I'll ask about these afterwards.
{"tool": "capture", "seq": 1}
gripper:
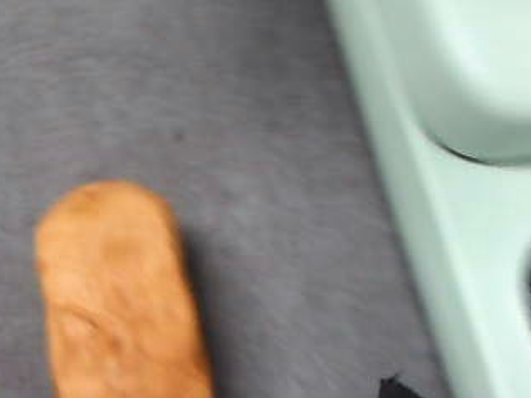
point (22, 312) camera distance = 26.1 cm
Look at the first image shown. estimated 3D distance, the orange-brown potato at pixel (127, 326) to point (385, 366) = 11.0 cm
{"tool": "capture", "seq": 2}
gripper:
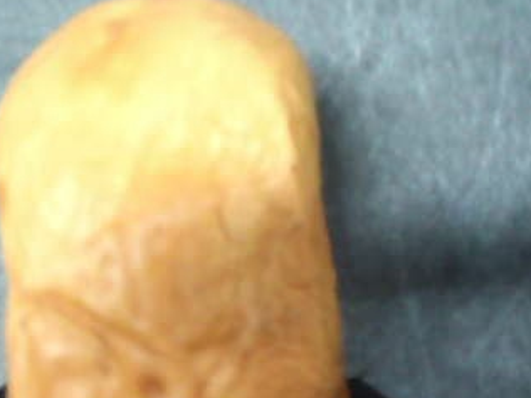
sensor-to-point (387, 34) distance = 15.3 cm
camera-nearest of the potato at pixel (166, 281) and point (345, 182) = the potato at pixel (166, 281)
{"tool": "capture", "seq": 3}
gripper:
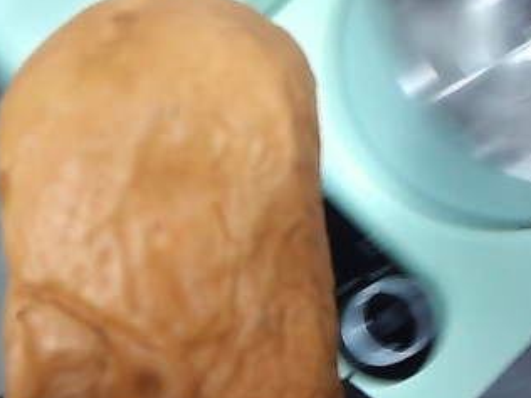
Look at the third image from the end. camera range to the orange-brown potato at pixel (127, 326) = 22.2 cm
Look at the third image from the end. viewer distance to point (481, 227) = 25.0 cm
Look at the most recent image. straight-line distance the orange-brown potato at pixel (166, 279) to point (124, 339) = 0.9 cm
